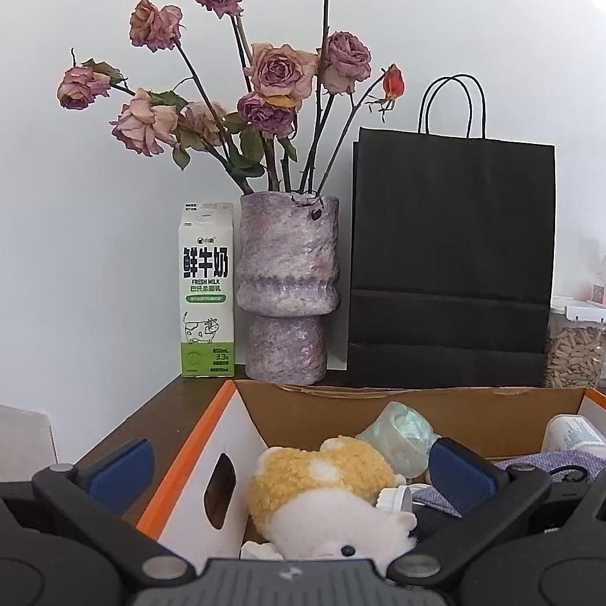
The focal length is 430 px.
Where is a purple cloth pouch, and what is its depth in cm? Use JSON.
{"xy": [557, 462], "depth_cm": 23.1}
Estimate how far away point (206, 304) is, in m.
0.555
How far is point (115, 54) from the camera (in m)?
0.583
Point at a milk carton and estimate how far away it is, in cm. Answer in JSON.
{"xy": [206, 288], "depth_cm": 55.1}
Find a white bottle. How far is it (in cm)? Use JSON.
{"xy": [573, 436], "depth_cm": 25.3}
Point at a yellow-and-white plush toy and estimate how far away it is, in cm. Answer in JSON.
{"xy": [324, 491], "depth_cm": 22.7}
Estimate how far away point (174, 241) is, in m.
0.644
